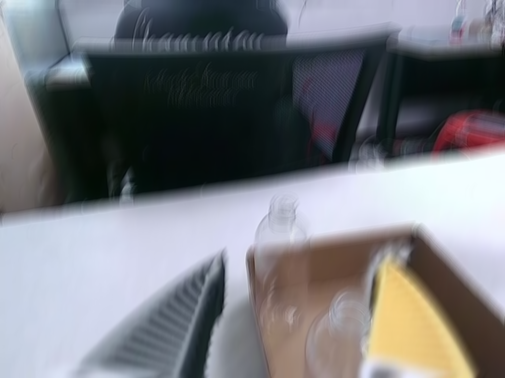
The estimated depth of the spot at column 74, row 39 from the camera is 66.1 inches.
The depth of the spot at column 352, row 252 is 14.3 inches.
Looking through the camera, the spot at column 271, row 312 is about 13.2 inches away.
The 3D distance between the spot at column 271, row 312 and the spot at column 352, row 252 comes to 4.0 inches.
